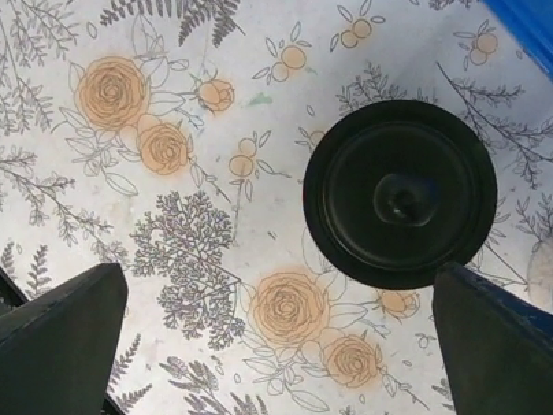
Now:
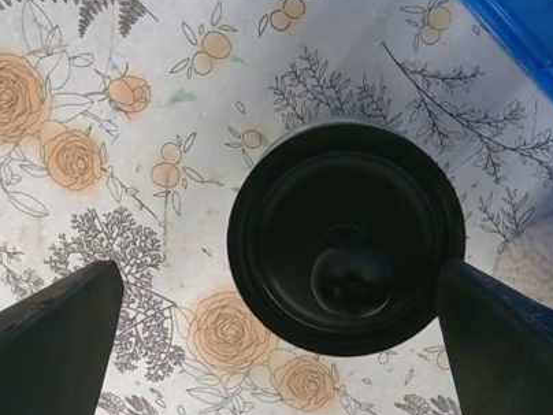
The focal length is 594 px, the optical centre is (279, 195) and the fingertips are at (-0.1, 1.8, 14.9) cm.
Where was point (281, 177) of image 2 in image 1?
[338, 150]
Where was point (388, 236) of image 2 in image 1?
[436, 188]
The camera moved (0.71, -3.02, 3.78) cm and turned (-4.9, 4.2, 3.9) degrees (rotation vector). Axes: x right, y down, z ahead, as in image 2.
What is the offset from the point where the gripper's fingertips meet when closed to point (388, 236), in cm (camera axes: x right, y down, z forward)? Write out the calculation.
In image 1: (436, 188)
Lens distortion: small
With the camera's turn undone = (436, 188) rotated by (4.9, -4.2, -3.9) degrees = (388, 128)
Parallax in y = 128 − 236 = -108 px
Pixels from centre = 128 − 195 = -67 px
Depth = (focal length × move down − pixels from centre × move ahead) / parallax = (594 × (-3.02) − (-67) × 3.78) / (-108) = (-1793.88 − (-253.26)) / (-108) = -1540.62 / (-108) = 14.3 cm
Right of the camera = (x − centre x) × depth / focal length = (388 − 279) × 14.3 / 594 = 2.6 cm
Down from the camera = (y − centre y) × depth / focal length = (236 − 195) × 14.3 / 594 = 1.0 cm
From the fingertips = (right, down, depth) − fingertips = (2.6, 1.0, 14.3) − (-0.1, 1.8, 14.9) = (2.7, -0.8, -0.6) cm
Is that point where the fingertips would close? maybe
